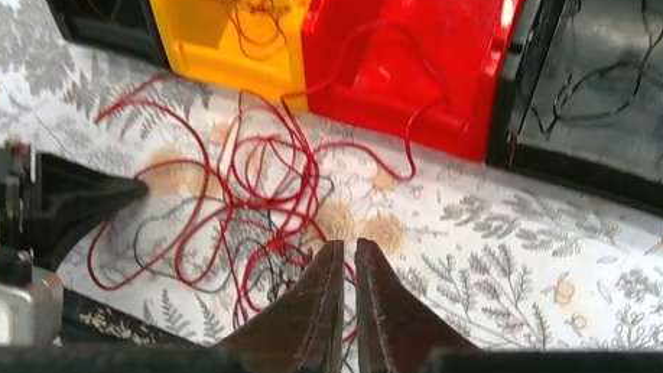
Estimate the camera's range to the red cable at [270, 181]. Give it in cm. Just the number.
41.8
